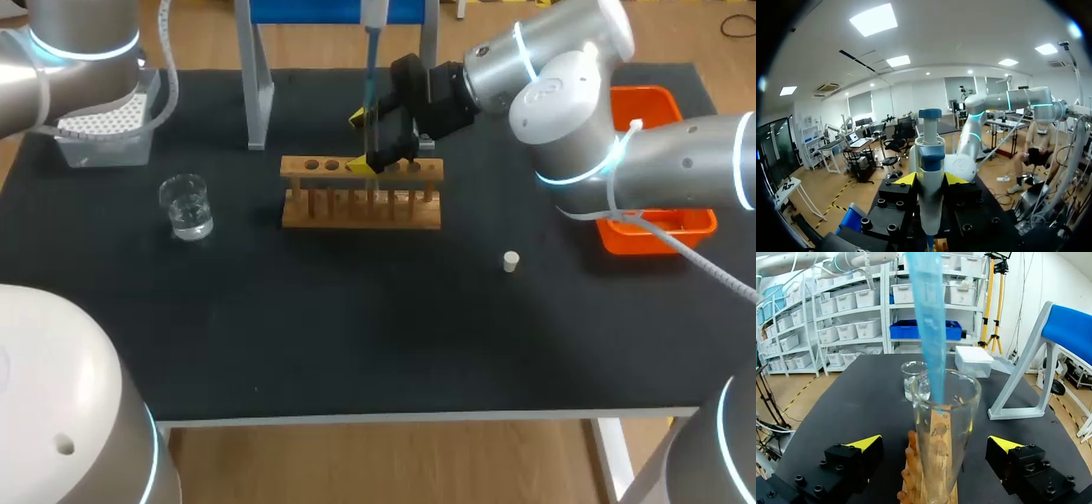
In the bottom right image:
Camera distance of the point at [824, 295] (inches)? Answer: 70.5
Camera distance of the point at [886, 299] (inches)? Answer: 59.6
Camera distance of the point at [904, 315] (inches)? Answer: 82.7
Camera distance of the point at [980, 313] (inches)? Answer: 74.5
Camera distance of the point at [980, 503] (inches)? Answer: 5.6
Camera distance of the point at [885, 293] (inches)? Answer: 58.0
